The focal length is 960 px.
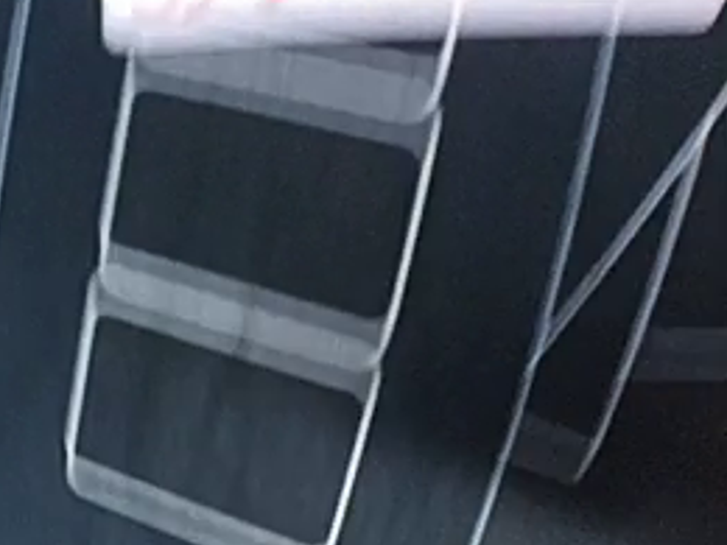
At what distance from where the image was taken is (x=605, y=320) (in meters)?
0.126

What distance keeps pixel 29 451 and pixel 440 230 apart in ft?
0.256

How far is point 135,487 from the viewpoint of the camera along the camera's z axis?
5.82 inches

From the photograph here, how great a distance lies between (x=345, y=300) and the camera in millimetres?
134

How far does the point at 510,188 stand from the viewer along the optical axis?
127mm

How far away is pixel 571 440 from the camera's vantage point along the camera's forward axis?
13.0 cm

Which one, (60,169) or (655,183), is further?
(60,169)

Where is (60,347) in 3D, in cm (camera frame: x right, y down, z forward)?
(-4.8, 1.2, 14.7)

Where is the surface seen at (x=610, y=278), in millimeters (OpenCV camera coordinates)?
(33, 1, 125)

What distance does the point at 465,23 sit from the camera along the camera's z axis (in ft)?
0.408

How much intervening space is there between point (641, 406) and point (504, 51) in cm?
5.0

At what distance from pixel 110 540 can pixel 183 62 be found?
0.079 meters

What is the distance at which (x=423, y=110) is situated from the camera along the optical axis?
12.8cm

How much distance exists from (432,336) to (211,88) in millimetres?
47

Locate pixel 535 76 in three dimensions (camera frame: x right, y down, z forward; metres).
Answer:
(0.023, -0.025, 0.123)

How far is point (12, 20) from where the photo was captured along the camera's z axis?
140 millimetres

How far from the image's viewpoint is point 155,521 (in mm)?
148

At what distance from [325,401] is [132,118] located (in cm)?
5.0
